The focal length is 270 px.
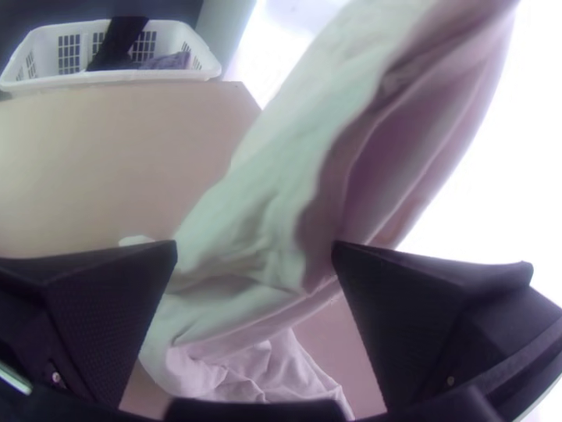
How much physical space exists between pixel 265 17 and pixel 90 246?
35.49 inches

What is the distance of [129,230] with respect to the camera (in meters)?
0.313

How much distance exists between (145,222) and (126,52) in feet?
2.210

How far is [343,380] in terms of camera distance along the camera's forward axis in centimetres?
33.2

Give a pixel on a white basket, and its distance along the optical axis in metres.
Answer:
(108, 75), 0.403 metres

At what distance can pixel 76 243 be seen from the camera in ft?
0.874

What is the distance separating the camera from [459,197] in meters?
0.501

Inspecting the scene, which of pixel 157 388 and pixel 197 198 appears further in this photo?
pixel 197 198

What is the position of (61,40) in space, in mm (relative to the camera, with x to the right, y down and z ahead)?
(-676, -510, 486)

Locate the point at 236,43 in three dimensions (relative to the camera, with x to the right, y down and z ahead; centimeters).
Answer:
(-17.2, -68.6, 93.8)

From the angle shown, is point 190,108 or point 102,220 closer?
point 102,220

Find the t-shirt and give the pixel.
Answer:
[272, 212]

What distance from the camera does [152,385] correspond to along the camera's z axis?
0.758ft

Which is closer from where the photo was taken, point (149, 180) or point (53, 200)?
point (53, 200)

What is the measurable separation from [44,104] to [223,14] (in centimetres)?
96.6

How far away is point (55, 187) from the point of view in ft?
0.923

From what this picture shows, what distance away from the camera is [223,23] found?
976mm

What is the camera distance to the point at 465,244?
1.649 feet

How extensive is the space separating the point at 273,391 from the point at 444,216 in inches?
19.85
